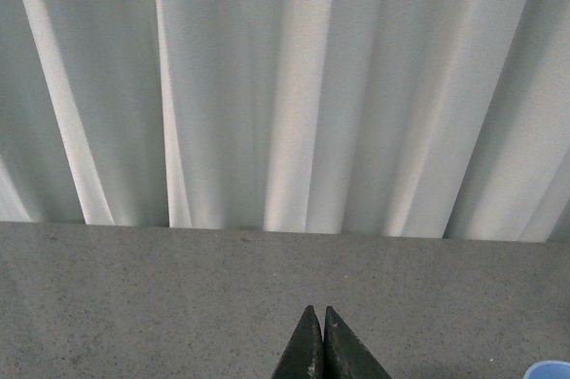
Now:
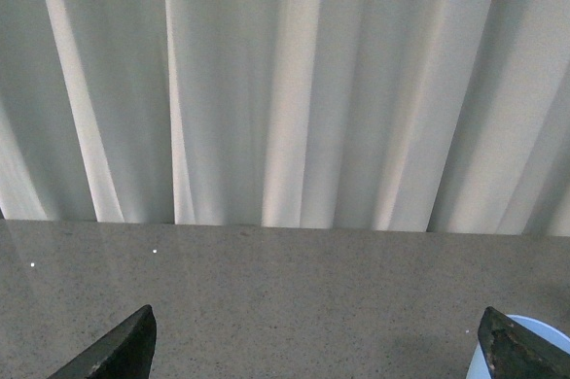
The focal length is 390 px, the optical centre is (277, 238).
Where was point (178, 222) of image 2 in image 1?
[173, 224]
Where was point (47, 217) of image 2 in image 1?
[30, 218]
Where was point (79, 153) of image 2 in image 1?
[63, 149]
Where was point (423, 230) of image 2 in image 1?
[440, 236]
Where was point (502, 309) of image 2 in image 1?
[529, 333]
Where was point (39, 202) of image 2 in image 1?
[21, 203]
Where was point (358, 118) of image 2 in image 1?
[372, 114]
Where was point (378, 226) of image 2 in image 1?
[391, 232]
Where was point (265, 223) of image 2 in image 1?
[267, 227]
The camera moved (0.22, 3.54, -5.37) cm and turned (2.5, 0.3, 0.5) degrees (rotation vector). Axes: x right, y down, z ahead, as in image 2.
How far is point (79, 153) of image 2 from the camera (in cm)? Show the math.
Same point in image 1: (63, 149)
Lens distortion: small
With the camera's turn undone = (63, 149) rotated by (-2.5, -0.3, -0.5) degrees = (62, 168)
Parallax in x = 62 - 79 = -17 px
Pixels from centre = 62 - 277 = -215 px
Depth = (focal length · move right - pixels from centre · move ahead) / parallax = (390 · 0.22 - (-215) · (-5.37)) / (-17) = (85.8 - 1154.55) / (-17) = -1068.75 / (-17) = 62.9 cm
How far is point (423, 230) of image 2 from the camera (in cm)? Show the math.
Same point in image 1: (440, 236)
Lens distortion: small
With the camera's turn undone = (440, 236) rotated by (-2.5, -0.3, -0.5) degrees = (438, 252)
Parallax in y = 252 - 230 = 22 px
Pixels from centre = 252 - 238 = 14 px
Depth = (focal length · move down - pixels from centre · move ahead) / parallax = (390 · 3.54 - 14 · (-5.37)) / 22 = (1380.6 - (-75.18)) / 22 = 1455.78 / 22 = 66.2 cm
